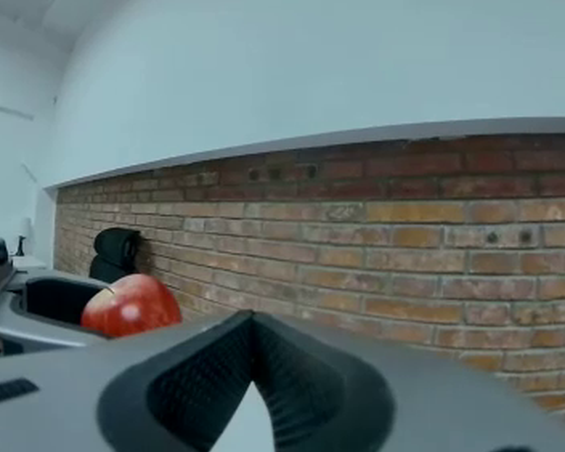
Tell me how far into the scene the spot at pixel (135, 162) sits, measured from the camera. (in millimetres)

803

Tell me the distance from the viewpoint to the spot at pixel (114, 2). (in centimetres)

113.6

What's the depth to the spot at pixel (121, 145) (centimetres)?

86.3

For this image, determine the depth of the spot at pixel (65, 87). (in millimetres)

1452

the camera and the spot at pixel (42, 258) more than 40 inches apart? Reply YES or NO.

YES

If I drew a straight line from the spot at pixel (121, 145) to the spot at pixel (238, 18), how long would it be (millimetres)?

690

